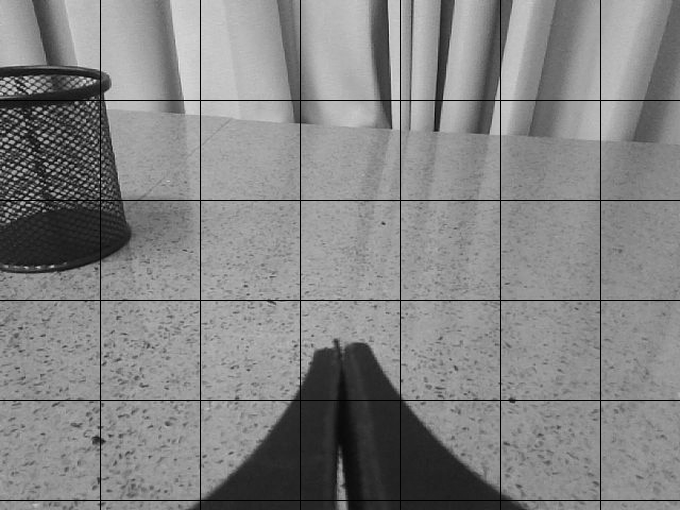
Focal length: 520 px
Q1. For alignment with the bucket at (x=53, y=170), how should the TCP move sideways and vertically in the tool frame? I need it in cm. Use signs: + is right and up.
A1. [-14.7, 1.2]

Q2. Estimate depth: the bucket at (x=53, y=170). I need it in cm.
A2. 27.0

